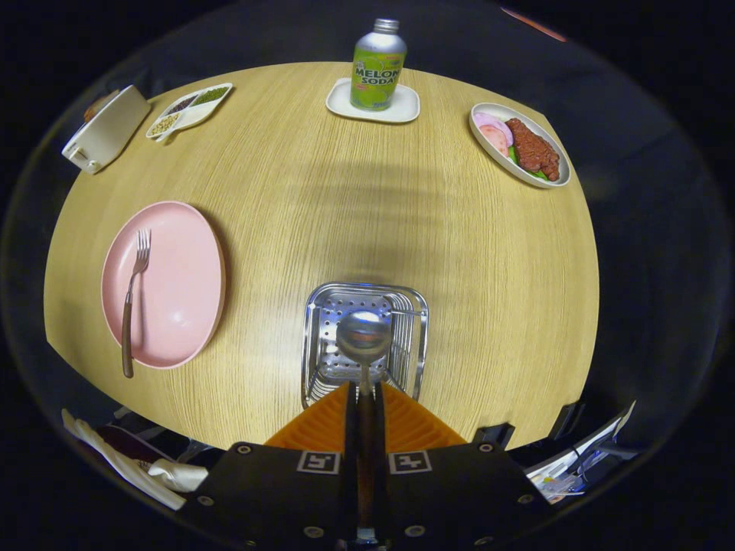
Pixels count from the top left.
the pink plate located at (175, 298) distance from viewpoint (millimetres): 215
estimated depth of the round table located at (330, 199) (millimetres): 257
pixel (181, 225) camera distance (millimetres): 225
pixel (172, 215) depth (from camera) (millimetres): 220
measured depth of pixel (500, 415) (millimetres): 226
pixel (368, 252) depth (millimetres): 251
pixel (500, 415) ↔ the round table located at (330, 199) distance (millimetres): 352
